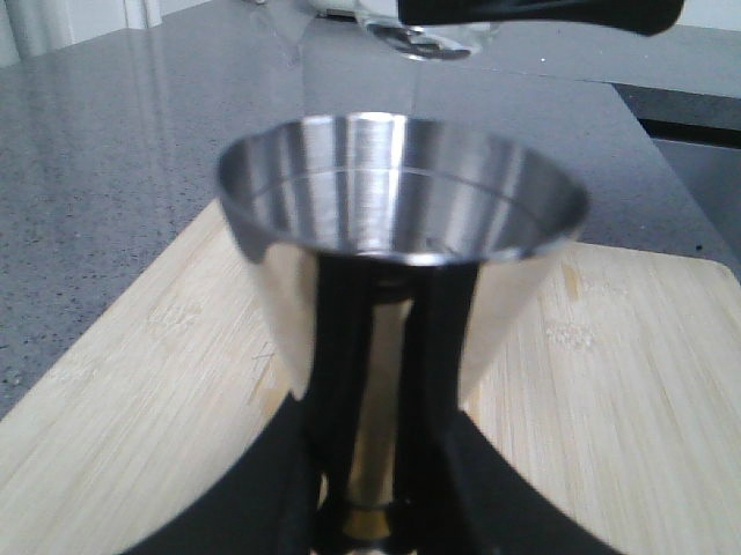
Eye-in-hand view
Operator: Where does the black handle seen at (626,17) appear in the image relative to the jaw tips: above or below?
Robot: above
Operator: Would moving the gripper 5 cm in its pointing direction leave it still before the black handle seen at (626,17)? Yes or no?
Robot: yes
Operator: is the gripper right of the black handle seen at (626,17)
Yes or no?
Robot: no
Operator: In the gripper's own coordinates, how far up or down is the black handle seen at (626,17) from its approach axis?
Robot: 7.7 cm up
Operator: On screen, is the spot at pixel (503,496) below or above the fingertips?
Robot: below
